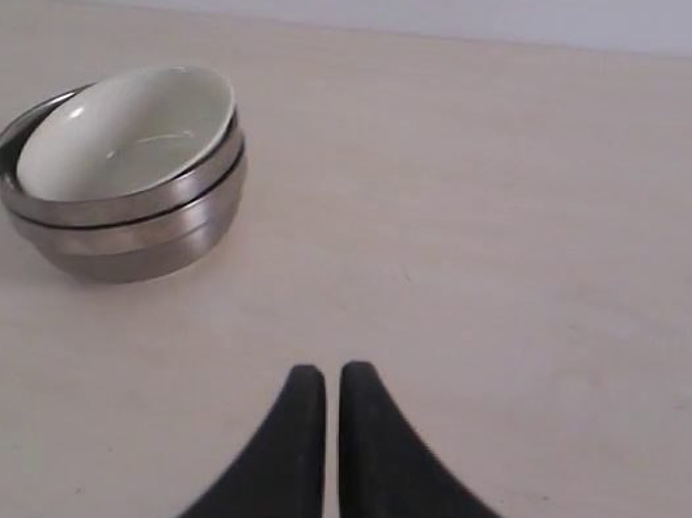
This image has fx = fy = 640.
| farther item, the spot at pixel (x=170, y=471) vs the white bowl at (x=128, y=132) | The white bowl at (x=128, y=132). |
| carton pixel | No carton in view. |
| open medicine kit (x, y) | Not in frame. |
